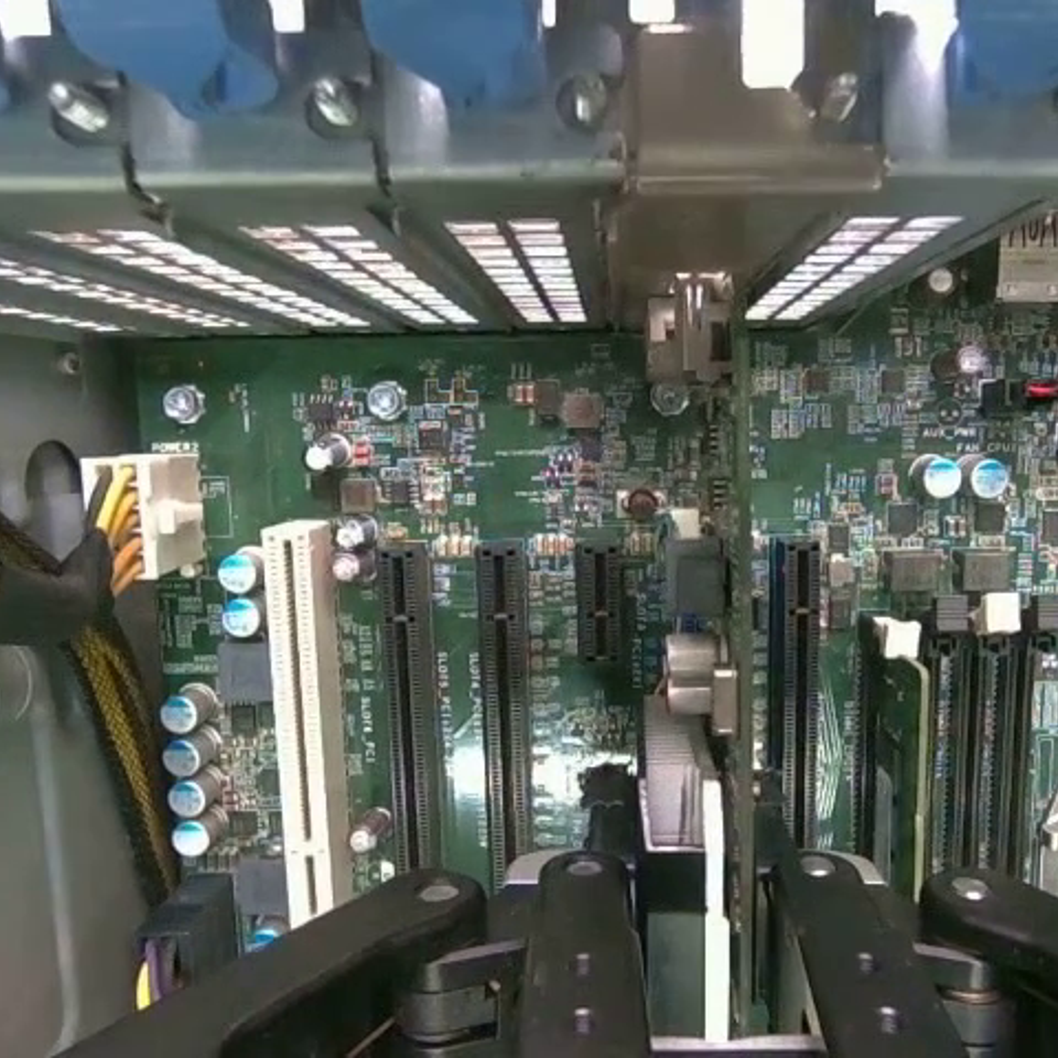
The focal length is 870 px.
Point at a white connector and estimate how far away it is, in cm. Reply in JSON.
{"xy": [166, 479], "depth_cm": 16.6}
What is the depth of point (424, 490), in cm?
18.3
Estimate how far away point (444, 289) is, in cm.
12.5
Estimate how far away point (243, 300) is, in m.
0.132
